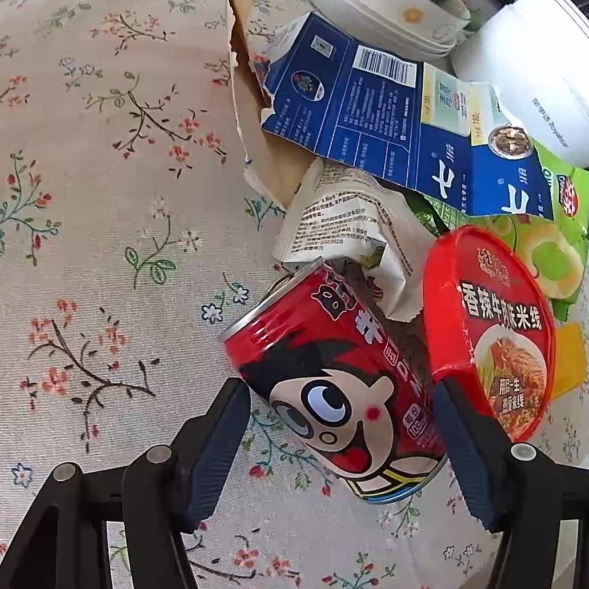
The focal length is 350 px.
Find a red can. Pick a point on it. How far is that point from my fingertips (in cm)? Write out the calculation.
Where the fingertips would meet: pixel (345, 385), depth: about 13.1 cm
Red can: pixel (309, 347), depth: about 10.6 cm
Ahead = object depth - fingertip depth = 10.6 - 13.1 = -2.5 cm
Right of the fingertips: about -1.1 cm
Down from the fingertips: about -1.8 cm
Straight-line distance = sqrt(ahead^2 + right^2 + down^2) = sqrt((-2.5)^2 + (-1.1)^2 + (-1.8)^2) = 3.3 cm
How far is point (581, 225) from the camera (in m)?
0.238
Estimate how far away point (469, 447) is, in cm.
7.8
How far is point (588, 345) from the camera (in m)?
0.356
